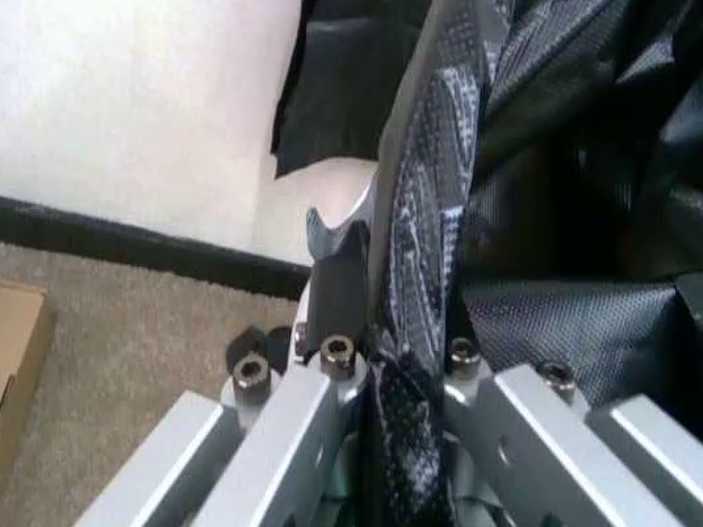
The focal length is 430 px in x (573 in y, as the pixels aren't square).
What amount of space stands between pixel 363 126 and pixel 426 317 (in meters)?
0.327

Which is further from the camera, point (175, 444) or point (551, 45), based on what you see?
point (551, 45)

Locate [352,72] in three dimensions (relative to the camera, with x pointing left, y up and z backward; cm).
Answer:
(-0.1, 12.0, -35.3)

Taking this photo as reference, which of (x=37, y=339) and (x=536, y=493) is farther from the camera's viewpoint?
(x=37, y=339)

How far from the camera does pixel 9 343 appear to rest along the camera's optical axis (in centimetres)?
37.2

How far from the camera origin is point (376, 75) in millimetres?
363

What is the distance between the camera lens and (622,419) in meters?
0.078

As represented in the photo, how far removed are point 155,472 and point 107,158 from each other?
435 mm

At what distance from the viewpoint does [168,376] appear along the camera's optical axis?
1.573 ft

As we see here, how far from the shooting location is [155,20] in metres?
0.350

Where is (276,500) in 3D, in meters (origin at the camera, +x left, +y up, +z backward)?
(0.011, -0.027, -0.064)

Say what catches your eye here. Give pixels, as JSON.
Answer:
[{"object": "garbage bag", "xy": [576, 128]}]

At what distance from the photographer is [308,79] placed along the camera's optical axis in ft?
1.105

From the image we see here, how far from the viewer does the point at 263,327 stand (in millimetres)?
561

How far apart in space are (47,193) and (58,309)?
0.097 meters

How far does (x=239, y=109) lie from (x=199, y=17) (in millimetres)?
77

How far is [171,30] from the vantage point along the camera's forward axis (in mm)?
357

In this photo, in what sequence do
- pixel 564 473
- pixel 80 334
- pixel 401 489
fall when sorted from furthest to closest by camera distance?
pixel 80 334
pixel 401 489
pixel 564 473
